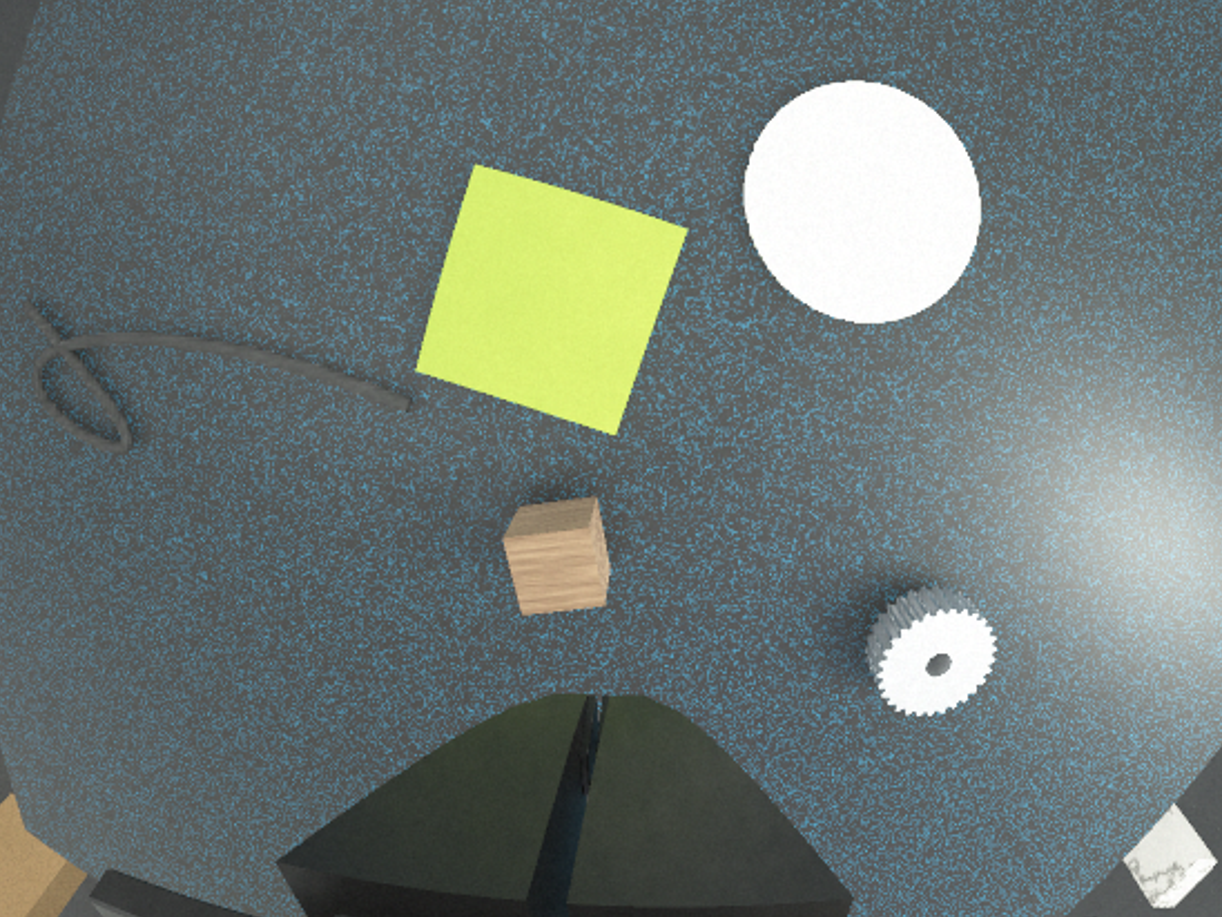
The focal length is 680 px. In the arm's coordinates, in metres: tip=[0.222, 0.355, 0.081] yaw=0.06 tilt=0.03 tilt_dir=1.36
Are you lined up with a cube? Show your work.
Cube: at (558, 556)
Spot straight below the gripper: (634, 440)
Error right in the picture ≈ -0.027 m
Error up in the picture ≈ -0.033 m
Picture right, in the arm's axes = (cos(yaw), sin(yaw)) = (cos(0.06), sin(0.06)) = (0.998, 0.060)
Picture up, in the arm's axes = (-sin(yaw), cos(yaw)) = (-0.060, 0.998)
Move = error right × picture right + error up × picture up = -0.027 × (0.998, 0.060) + (-0.033) × (-0.060, 0.998) = (-0.025, -0.035) m
New position = tip + move = (0.222, 0.355) + (-0.025, -0.035) = (0.197, 0.320) m
Distance to move = √((-0.025)² + (-0.035)²) = 0.043 m
Lined up (within 0.02 m)? 0.043 ≥ 0.02, so no
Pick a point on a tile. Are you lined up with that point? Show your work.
Tile: at (549, 297)
Spot straight below the gripper: (634, 440)
Error right in the picture ≈ -0.031 m
Error up in the picture ≈ 0.055 m
Picture right, in the arm's axes = (cos(yaw), sin(yaw)) = (cos(0.06), sin(0.06)) = (0.998, 0.060)
Picture up, in the arm's axes = (-sin(yaw), cos(yaw)) = (-0.060, 0.998)
Move = error right × picture right + error up × picture up = -0.031 × (0.998, 0.060) + 0.055 × (-0.060, 0.998) = (-0.034, 0.053) m
New position = tip + move = (0.222, 0.355) + (-0.034, 0.053) = (0.188, 0.408) m
Distance to move = √((-0.034)² + 0.053²) = 0.063 m
Lined up (within 0.02 m)? 0.063 ≥ 0.02, so no
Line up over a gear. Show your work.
Gear: at (924, 636)
Spot straight below the gripper: (634, 440)
Error right in the picture ≈ 0.120 m
Error up in the picture ≈ -0.077 m
Picture right, in the arm's axes = (cos(yaw), sin(yaw)) = (cos(0.06), sin(0.06)) = (0.998, 0.060)
Picture up, in the arm's axes = (-sin(yaw), cos(yaw)) = (-0.060, 0.998)
Move = error right × picture right + error up × picture up = 0.120 × (0.998, 0.060) + (-0.077) × (-0.060, 0.998) = (0.124, -0.070) m
New position = tip + move = (0.222, 0.355) + (0.124, -0.070) = (0.346, 0.285) m
Distance to move = √(0.124² + (-0.070)²) = 0.142 m
Lined up to begin with (within 0.02 m)? 0.142 ≥ 0.02, so no
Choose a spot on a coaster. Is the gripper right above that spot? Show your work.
Coaster: at (861, 201)
Spot straight below the gripper: (634, 440)
Error right in the picture ≈ 0.083 m
Error up in the picture ≈ 0.092 m
Picture right, in the arm's axes = (cos(yaw), sin(yaw)) = (cos(0.06), sin(0.06)) = (0.998, 0.060)
Picture up, in the arm's axes = (-sin(yaw), cos(yaw)) = (-0.060, 0.998)
Move = error right × picture right + error up × picture up = 0.083 × (0.998, 0.060) + 0.092 × (-0.060, 0.998) = (0.077, 0.097) m
New position = tip + move = (0.222, 0.355) + (0.077, 0.097) = (0.299, 0.452) m
Distance to move = √(0.077² + 0.097²) = 0.124 m
Lined up (within 0.02 m)? 0.124 ≥ 0.02, so no
